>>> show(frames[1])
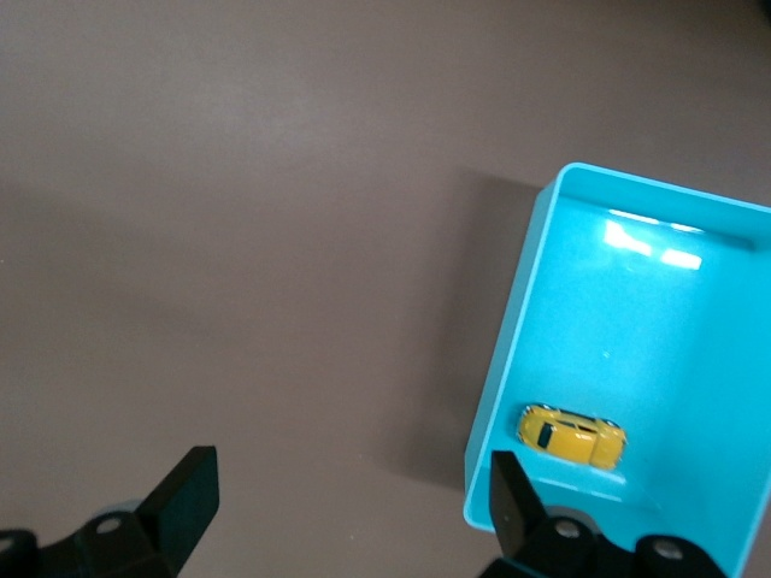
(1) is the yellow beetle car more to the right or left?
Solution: Right
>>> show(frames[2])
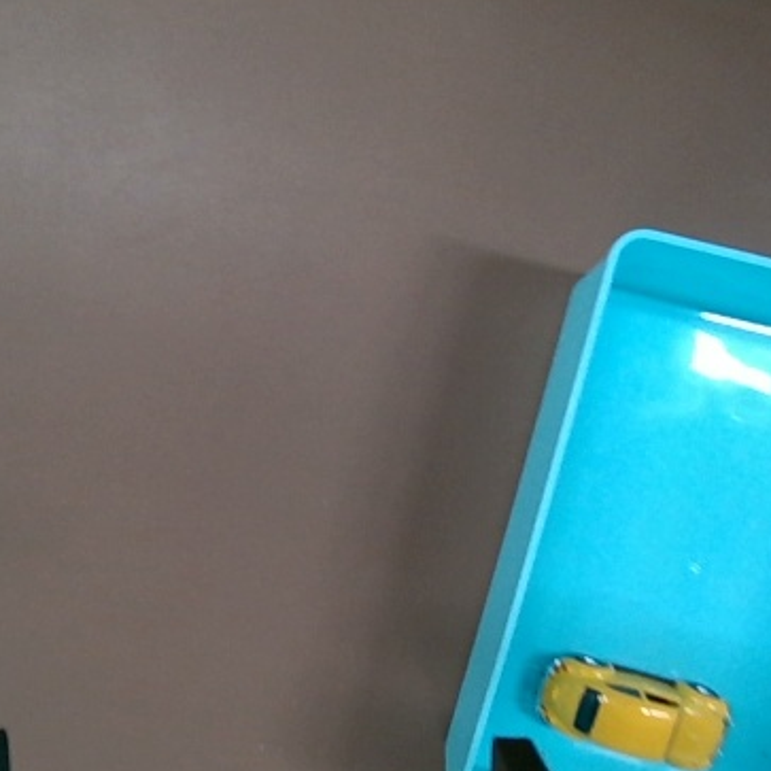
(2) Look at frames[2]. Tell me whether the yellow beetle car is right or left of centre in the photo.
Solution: Right
